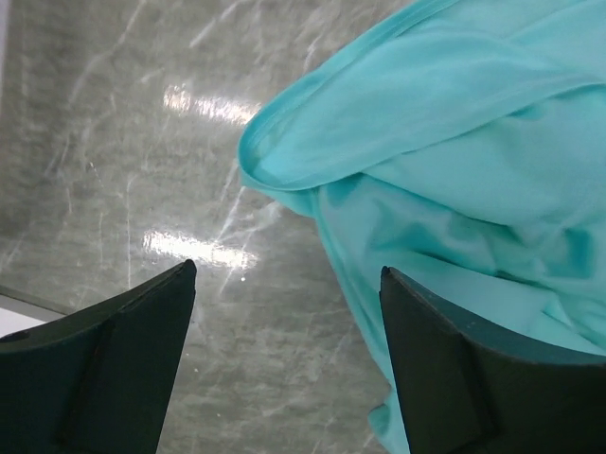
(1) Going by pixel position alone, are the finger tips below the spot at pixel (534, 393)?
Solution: no
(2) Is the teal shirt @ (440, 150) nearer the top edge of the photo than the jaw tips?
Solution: yes
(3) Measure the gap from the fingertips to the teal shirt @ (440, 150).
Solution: 0.142 metres
